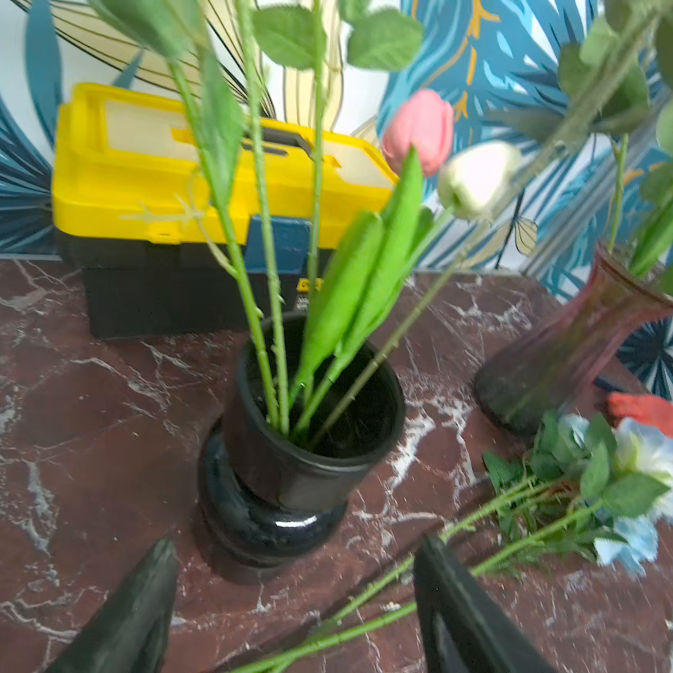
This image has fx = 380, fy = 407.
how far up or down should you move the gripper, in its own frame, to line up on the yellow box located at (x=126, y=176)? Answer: The up/down move of the end effector in its own frame that lines it up with the yellow box located at (x=126, y=176) is 6 cm up.
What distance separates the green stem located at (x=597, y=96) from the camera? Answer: I'd estimate 17 cm.
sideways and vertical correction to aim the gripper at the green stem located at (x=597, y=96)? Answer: The move is 13 cm right and 10 cm up.
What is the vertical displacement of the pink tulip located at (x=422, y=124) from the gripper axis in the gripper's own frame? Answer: Move 9 cm up.
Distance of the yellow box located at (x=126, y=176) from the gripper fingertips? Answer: Looks like 27 cm.
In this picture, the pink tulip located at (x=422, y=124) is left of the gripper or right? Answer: I'm going with right.
